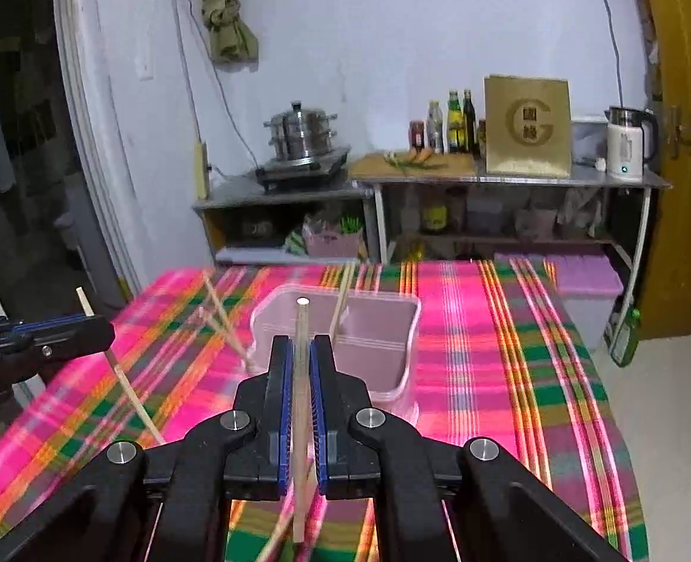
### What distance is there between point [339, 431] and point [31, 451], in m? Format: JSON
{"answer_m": 0.511}

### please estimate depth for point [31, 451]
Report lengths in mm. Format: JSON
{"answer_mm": 312}

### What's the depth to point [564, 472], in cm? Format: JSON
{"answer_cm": 26.8}

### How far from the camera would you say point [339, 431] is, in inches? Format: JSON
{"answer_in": 3.2}

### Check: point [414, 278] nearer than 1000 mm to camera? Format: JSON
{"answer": true}

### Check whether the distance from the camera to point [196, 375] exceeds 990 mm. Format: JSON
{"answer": false}

